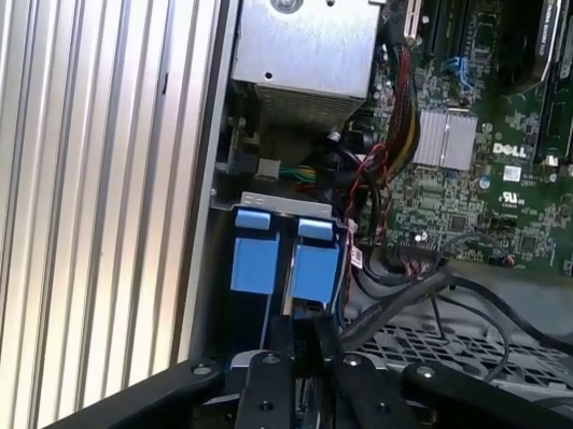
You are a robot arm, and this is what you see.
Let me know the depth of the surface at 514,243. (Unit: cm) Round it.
Approx. 35 cm
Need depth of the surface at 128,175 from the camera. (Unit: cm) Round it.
Approx. 36 cm
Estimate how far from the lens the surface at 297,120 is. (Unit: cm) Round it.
Approx. 28 cm
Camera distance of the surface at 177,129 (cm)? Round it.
Approx. 36 cm
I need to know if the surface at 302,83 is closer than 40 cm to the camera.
Yes
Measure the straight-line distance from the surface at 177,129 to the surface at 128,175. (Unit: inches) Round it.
Approx. 2 in
